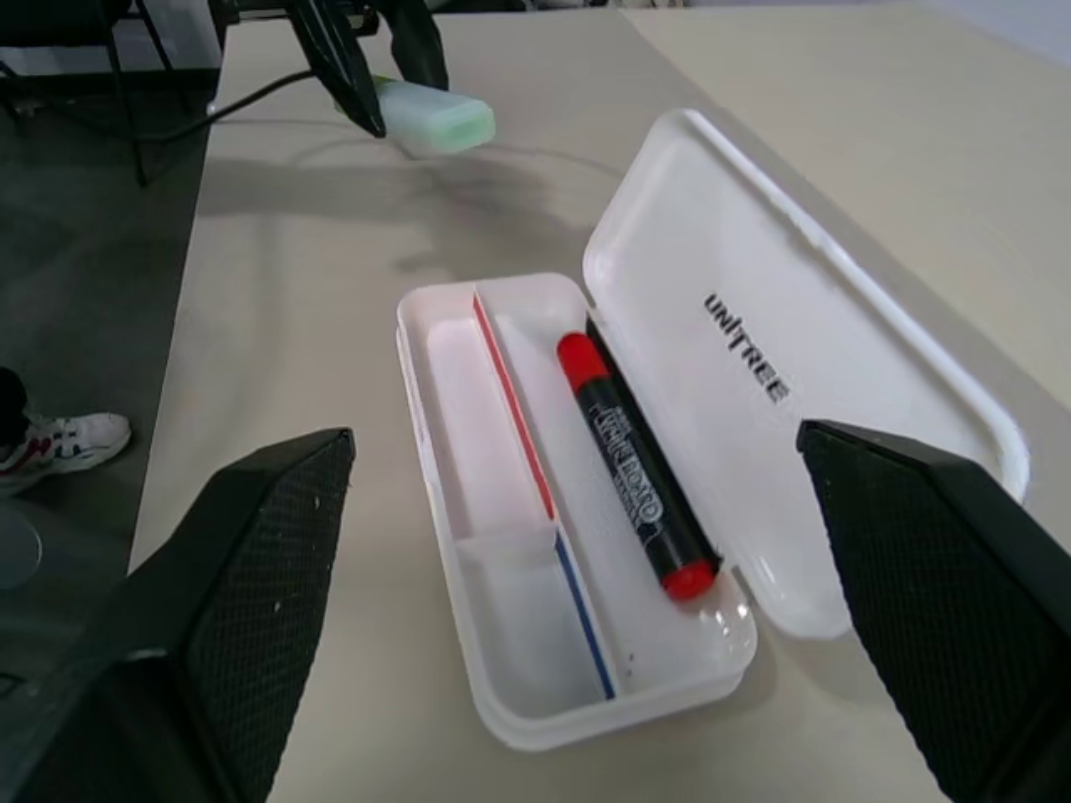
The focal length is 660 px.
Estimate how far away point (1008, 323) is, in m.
0.341
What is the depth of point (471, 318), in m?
0.309
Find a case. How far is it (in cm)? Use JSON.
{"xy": [742, 325], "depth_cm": 22.3}
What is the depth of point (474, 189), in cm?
39.4
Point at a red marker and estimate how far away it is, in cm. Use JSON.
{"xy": [686, 572], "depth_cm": 21.0}
